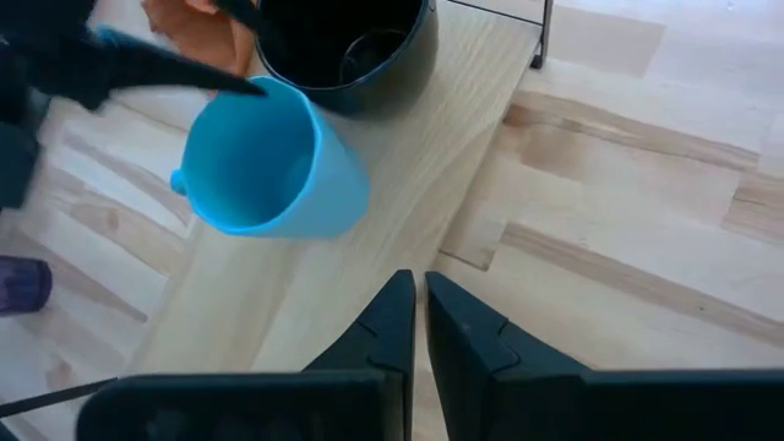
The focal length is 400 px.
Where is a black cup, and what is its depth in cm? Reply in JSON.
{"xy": [349, 49], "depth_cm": 30.7}
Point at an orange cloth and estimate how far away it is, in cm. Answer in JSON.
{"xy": [211, 38], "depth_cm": 42.0}
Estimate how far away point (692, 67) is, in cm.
28.3
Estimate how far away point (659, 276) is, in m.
0.270
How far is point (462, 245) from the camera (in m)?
0.313
